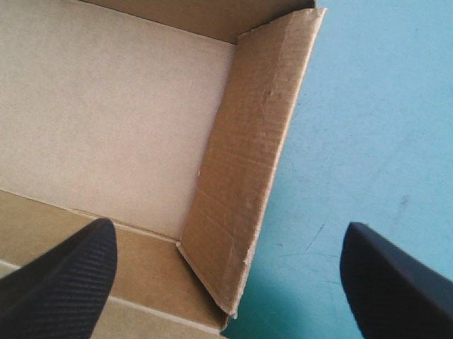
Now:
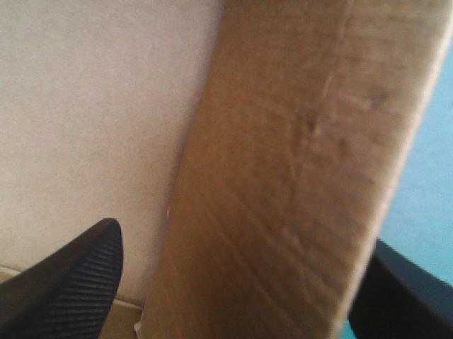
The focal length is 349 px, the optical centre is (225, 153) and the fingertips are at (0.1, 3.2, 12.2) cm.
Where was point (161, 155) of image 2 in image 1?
[194, 144]
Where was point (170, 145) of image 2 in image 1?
[200, 138]
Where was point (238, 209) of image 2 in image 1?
[242, 139]
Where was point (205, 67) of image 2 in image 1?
[220, 94]
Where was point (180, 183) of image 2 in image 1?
[207, 153]
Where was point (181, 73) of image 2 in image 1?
[207, 98]
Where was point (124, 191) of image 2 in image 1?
[171, 166]
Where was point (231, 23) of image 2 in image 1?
[236, 67]
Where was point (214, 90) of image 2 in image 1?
[227, 99]
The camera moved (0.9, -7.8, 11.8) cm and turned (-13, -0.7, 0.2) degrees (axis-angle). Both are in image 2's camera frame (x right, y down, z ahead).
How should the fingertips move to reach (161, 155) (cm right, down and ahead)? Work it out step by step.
Match in image 1: (194, 144)
Lens distortion: small
Without the rotation = (194, 144) rotated by (13, 0.7, -0.2) degrees = (197, 63)
Shift in y = 63 − 155 = -92 px
Pixels from centre = 63 − 153 = -90 px
Depth = (focal length × move down − pixels from centre × move ahead) ÷ shift = (349 × (-7.8) − (-90) × 11.8) ÷ (-92) = (-2722.2 − (-1062)) ÷ (-92) = -1660.2 ÷ (-92) = 18.0 cm
Right of the camera = (x − centre x) × depth ÷ focal length = (161 − 225) × 18.0 ÷ 349 = -3.3 cm
Down from the camera = (y − centre y) × depth ÷ focal length = (155 − 153) × 18.0 ÷ 349 = 0.1 cm
Offset = (right, down, depth) − fingertips = (-3.3, 0.1, 18.0) − (0.1, 3.2, 12.2) = (-3.4, -3.1, 5.8) cm
Would closing now pinch that exact spot? no
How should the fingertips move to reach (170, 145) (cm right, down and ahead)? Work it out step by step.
Match in image 1: (200, 138)
Lens distortion: small
Without the rotation = (200, 138) rotated by (13, 0.7, -0.2) degrees = (203, 57)
Shift in y = 57 − 145 = -88 px
Pixels from centre = 57 − 153 = -96 px
Depth = (focal length × move down − pixels from centre × move ahead) ÷ shift = (349 × (-7.8) − (-96) × 11.8) ÷ (-88) = (-2722.2 − (-1132.8)) ÷ (-88) = -1589.4 ÷ (-88) = 18.1 cm
Right of the camera = (x − centre x) × depth ÷ focal length = (170 − 225) × 18.1 ÷ 349 = -2.9 cm
Down from the camera = (y − centre y) × depth ÷ focal length = (145 − 153) × 18.1 ÷ 349 = -0.4 cm
Offset = (right, down, depth) − fingertips = (-2.9, -0.4, 18.1) − (0.1, 3.2, 12.2) = (-3.0, -3.6, 5.9) cm
Would closing now pinch that exact spot? no
